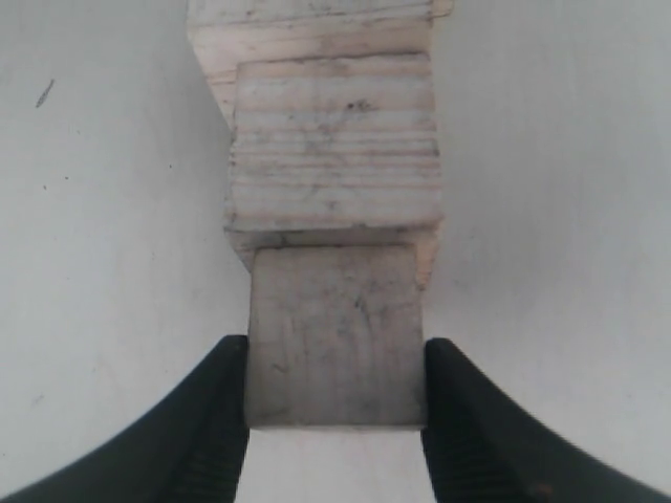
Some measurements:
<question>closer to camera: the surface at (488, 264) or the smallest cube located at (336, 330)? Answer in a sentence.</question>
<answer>I'd say the smallest cube located at (336, 330).</answer>
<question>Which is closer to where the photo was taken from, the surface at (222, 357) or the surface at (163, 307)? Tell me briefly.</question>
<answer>Looks like the surface at (222, 357).</answer>
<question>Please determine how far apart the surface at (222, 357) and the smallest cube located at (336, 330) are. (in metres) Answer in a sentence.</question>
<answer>It's about 0.026 m.</answer>
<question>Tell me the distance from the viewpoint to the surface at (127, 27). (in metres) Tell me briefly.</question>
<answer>Depth: 0.214 m.</answer>
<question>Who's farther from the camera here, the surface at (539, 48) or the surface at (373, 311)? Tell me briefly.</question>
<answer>The surface at (539, 48), by depth.</answer>
